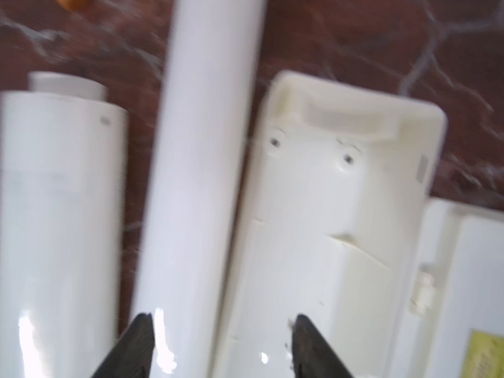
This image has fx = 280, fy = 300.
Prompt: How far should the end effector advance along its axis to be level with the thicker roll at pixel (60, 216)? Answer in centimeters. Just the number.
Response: 6.4

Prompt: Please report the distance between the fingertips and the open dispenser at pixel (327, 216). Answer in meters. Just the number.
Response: 0.141

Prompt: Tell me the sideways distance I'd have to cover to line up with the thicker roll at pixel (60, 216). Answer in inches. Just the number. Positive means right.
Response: -3.5

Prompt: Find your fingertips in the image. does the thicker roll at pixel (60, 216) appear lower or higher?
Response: higher

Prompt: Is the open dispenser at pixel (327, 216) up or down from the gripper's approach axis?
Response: down

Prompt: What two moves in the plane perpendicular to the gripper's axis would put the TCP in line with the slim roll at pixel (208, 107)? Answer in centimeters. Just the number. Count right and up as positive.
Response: [-0.8, 4.3]

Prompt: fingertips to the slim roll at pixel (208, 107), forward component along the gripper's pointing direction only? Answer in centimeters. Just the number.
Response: 9.7

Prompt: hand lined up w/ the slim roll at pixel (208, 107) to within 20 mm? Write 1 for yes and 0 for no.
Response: 0

